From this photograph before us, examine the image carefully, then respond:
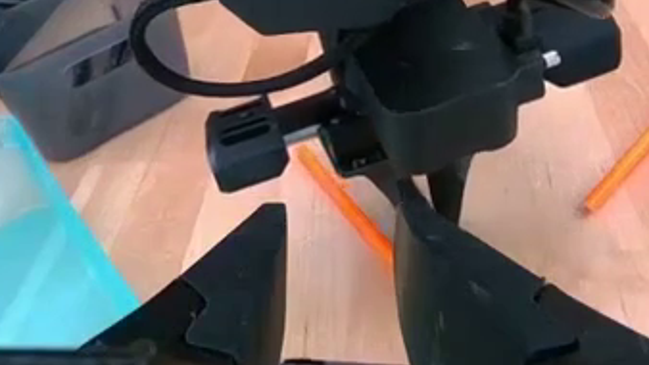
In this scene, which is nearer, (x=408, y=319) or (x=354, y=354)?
(x=408, y=319)

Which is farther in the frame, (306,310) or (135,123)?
(135,123)

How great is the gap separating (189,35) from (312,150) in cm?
21.6

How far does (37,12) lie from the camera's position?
1.782ft

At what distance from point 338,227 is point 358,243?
1.6 centimetres

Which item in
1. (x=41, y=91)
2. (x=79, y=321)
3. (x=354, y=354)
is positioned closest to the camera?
(x=354, y=354)

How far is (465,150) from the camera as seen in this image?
222mm

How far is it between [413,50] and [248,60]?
0.293 m

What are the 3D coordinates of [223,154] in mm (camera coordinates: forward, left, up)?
(272, 44, 13)

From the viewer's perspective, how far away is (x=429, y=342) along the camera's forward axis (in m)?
0.089

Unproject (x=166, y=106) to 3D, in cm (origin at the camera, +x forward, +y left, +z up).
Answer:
(46.0, 11.9, 5.7)

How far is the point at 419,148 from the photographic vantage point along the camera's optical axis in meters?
0.219

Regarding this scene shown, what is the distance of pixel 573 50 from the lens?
26.4 cm

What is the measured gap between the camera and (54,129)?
16.21 inches

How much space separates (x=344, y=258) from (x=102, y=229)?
0.503 ft

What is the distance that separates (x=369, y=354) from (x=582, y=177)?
0.504 ft

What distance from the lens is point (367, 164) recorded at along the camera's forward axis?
28.6 centimetres

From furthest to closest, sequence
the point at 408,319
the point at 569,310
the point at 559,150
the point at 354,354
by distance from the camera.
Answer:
the point at 559,150 → the point at 354,354 → the point at 408,319 → the point at 569,310

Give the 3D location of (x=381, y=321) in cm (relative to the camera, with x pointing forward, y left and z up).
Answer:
(30.1, -2.6, -6.5)

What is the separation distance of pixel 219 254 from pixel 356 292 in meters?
0.238

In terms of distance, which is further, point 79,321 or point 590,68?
point 79,321

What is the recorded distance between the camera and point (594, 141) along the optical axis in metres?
0.364

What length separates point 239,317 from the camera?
0.219ft
